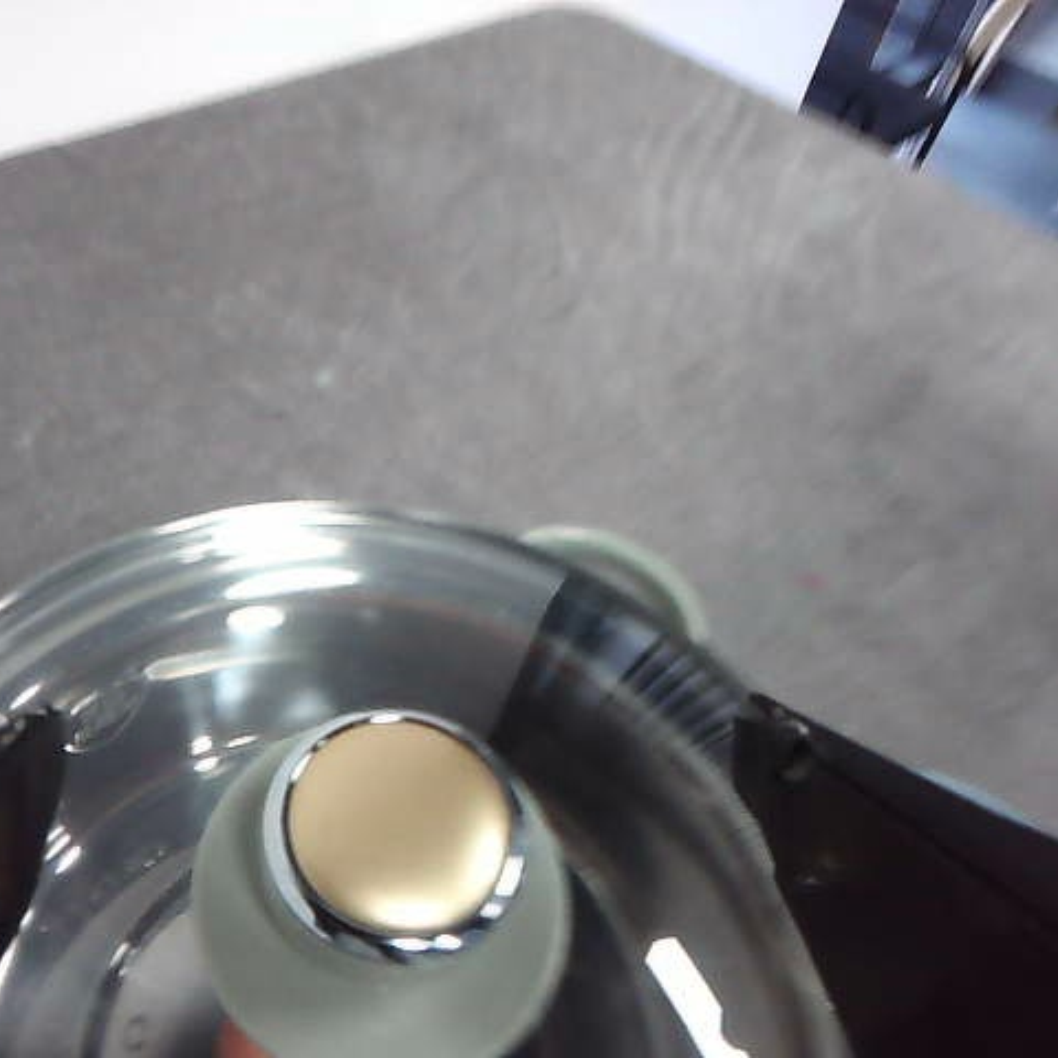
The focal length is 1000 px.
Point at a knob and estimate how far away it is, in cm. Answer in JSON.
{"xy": [393, 827], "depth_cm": 17.4}
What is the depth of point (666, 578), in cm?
31.2
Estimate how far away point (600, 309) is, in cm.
60.8
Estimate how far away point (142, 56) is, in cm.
66.3
